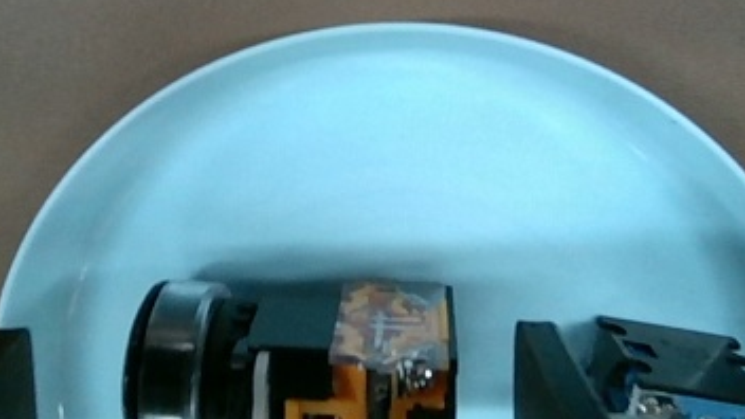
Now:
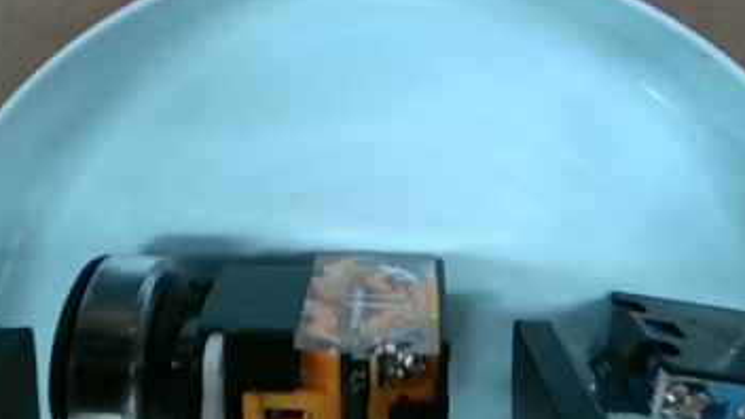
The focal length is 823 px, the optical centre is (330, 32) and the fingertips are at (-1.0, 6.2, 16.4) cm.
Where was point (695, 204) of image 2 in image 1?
[668, 240]
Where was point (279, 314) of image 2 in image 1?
[315, 335]
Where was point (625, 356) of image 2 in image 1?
[606, 372]
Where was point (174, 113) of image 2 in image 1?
[223, 159]
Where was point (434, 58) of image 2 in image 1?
[447, 115]
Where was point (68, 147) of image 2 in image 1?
[132, 189]
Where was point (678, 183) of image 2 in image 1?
[654, 222]
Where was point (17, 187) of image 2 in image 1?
[88, 222]
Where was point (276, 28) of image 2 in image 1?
[311, 89]
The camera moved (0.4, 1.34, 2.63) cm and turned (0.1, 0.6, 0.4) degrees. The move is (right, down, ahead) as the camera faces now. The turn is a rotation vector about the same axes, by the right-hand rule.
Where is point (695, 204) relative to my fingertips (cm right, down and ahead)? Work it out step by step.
Match in image 1: (668, 240)
Lens distortion: small
Without the rotation = (668, 240) rotated by (-0.1, -0.6, -0.4) degrees = (660, 238)
Disparity in x = 660 - 695 = -35 px
Pixels from centre = 660 - 330 = 330 px
Depth = (focal length × move right - pixels from centre × move ahead) / disparity = (823 × 0.4 - 330 × 2.63) / (-35) = (329.2 - 867.9) / (-35) = -538.7 / (-35) = 15.4 cm
Right of the camera = (x - centre x) × depth / focal length = (695 - 330) × 15.4 / 823 = 6.8 cm
Down from the camera = (y - centre y) × depth / focal length = (204 - 32) × 15.4 / 823 = 3.2 cm
Offset = (right, down, depth) - fingertips = (6.8, 3.2, 15.4) - (-1.0, 6.2, 16.4) = (7.8, -3.0, -1.0) cm
Between the fingers? no
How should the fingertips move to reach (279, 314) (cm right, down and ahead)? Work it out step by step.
Match in image 1: (315, 335)
Lens distortion: small
Without the rotation = (315, 335) rotated by (-0.1, -0.6, -0.4) degrees = (308, 337)
Disparity in x = 308 - 279 = 29 px
Pixels from centre = 308 - 330 = -22 px
Depth = (focal length × move right - pixels from centre × move ahead) / disparity = (823 × 0.4 - (-22) × 2.63) / 29 = (329.2 - (-57.86)) / 29 = 387.06 / 29 = 13.3 cm
Right of the camera = (x - centre x) × depth / focal length = (279 - 330) × 13.3 / 823 = -0.8 cm
Down from the camera = (y - centre y) × depth / focal length = (314 - 32) × 13.3 / 823 = 4.6 cm
Offset = (right, down, depth) - fingertips = (-0.8, 4.6, 13.3) - (-1.0, 6.2, 16.4) = (0.2, -1.6, -3.1) cm
Between the fingers? no
